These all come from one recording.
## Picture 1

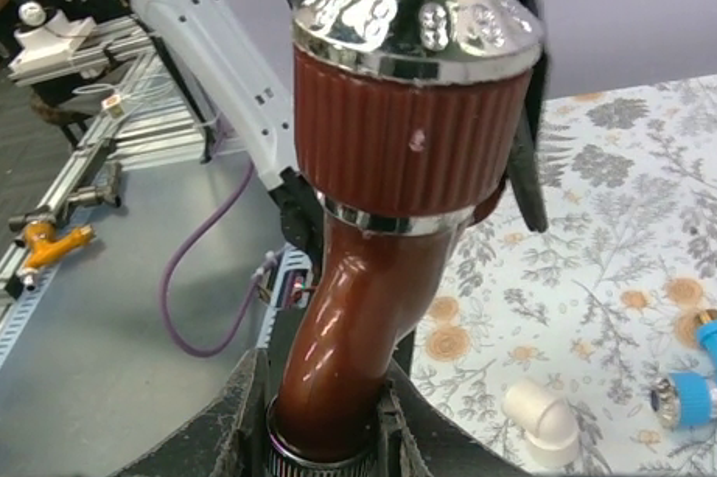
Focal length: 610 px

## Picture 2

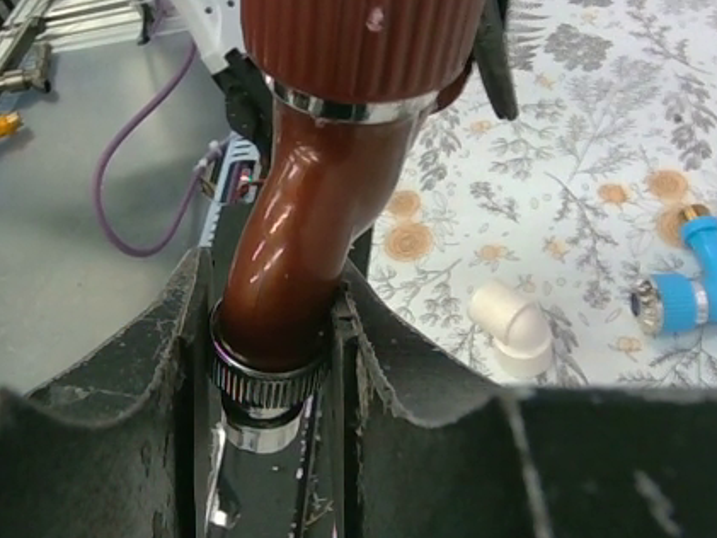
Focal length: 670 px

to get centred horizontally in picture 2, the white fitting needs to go left.
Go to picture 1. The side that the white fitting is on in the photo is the right.
